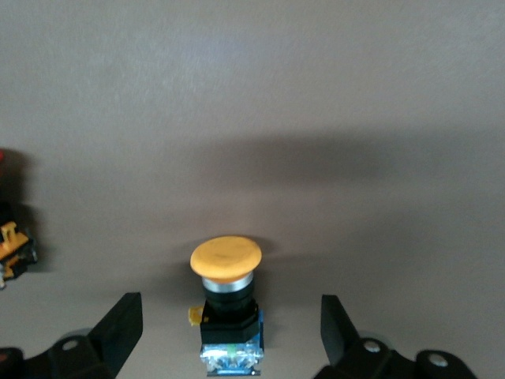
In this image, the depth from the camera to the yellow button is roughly sixteen centimetres.
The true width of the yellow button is four centimetres.
